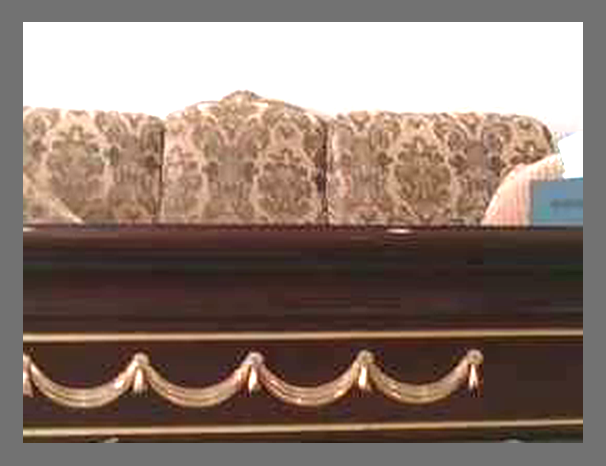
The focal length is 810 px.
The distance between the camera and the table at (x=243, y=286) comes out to 30 inches.
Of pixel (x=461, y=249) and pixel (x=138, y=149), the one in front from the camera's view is pixel (x=461, y=249).
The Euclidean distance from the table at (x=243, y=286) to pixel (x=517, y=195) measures 70 inches.
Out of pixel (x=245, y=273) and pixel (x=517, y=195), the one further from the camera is pixel (x=517, y=195).
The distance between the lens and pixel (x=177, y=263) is 30 inches.
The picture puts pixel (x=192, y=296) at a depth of 30 inches.
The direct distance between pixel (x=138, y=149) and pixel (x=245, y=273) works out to 74 inches.
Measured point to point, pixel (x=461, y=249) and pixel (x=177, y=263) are 11 inches apart.
